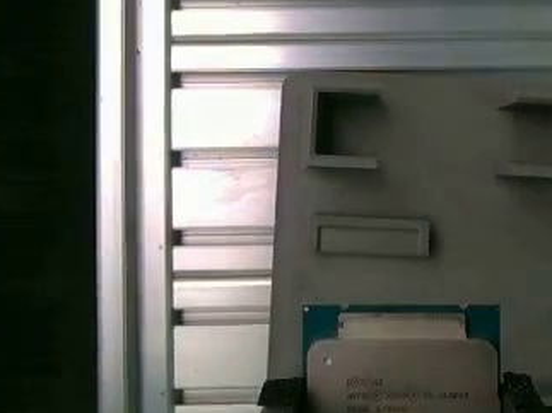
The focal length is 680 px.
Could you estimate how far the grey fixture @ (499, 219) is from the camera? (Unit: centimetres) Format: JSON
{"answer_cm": 33.1}
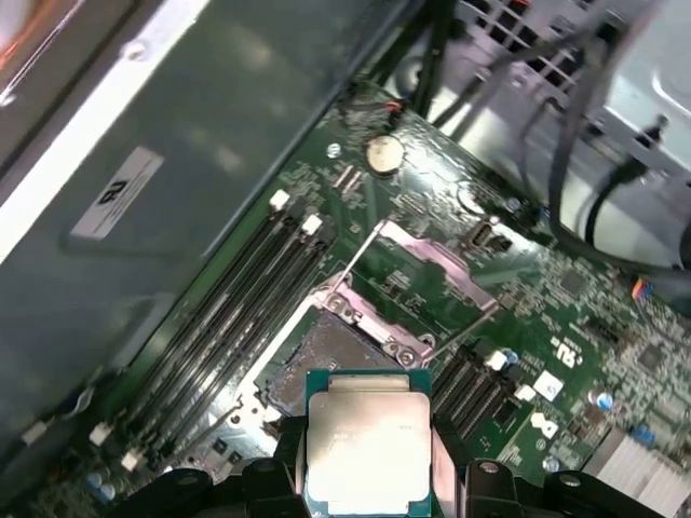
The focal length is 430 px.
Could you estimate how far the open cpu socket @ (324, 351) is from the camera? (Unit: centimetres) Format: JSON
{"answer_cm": 22.5}
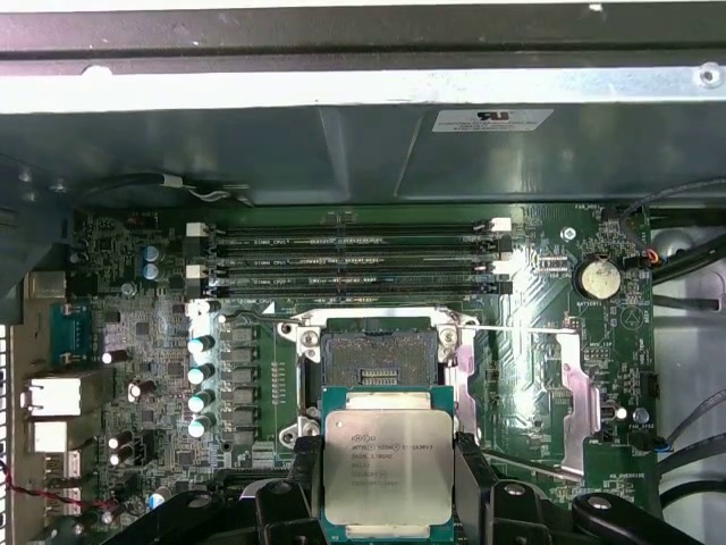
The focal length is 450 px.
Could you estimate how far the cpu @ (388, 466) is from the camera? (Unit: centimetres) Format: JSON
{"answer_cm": 14.8}
